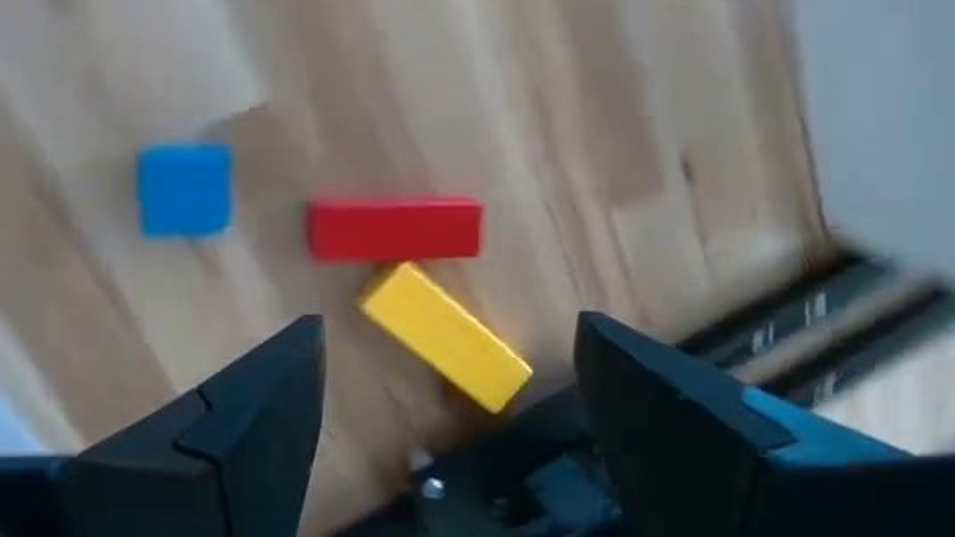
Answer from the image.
When passing the small blue cube located at (184, 171) over to the red block located at (424, 226), does the object travel rightward in the photo? Answer in JSON.
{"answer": "yes"}
Which side edge of the image, right or left, would the small blue cube located at (184, 171) reach if pushed sideways along the longest route out? Answer in JSON.
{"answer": "right"}
